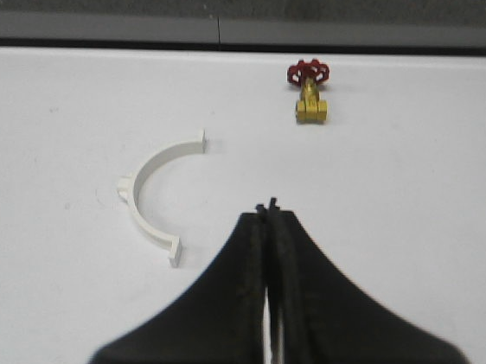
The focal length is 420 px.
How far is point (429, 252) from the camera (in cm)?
39.2
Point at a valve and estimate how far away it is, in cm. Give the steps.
Location: (307, 75)
Edges: (308, 62), (308, 121)
Size in pixels = 121 - 62 = 59 px
True size ≈ 7.0 cm
Depth = focal length * true size / size in pixels = 420 * 7.0 / 59 = 49.8 cm
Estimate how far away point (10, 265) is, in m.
0.373
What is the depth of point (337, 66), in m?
0.564
